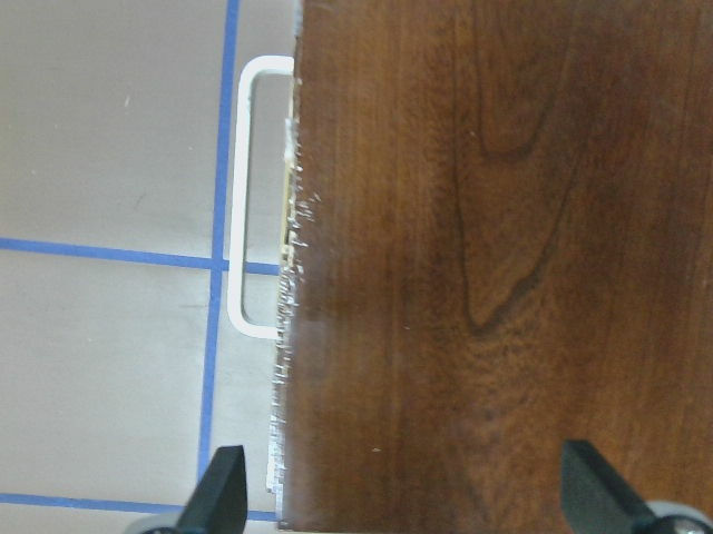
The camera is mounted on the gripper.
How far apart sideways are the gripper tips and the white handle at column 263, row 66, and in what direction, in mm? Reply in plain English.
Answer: The side-to-side move that centers the gripper on the white handle at column 263, row 66 is 98 mm to the left.
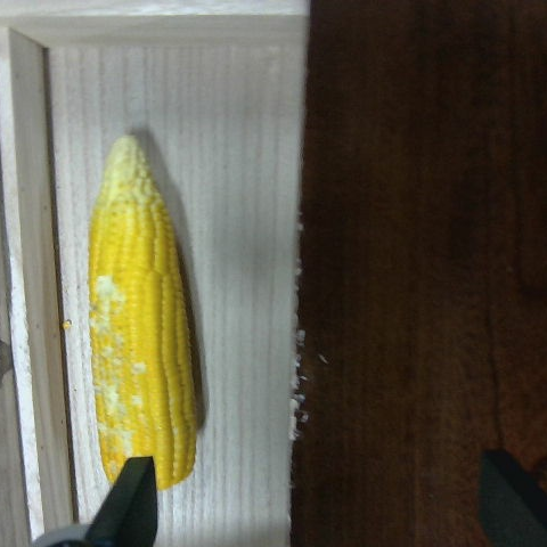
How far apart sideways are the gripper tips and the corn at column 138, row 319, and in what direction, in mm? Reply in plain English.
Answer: The side-to-side move that centers the gripper on the corn at column 138, row 319 is 78 mm to the left.
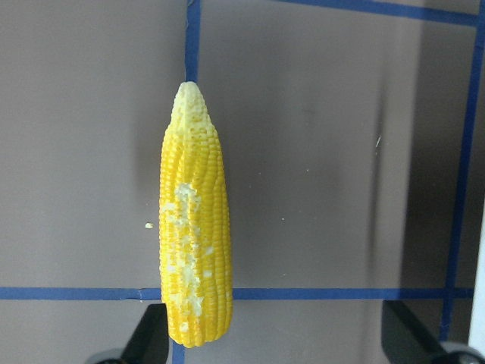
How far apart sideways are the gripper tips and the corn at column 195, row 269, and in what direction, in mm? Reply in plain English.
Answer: The side-to-side move that centers the gripper on the corn at column 195, row 269 is 46 mm to the left.
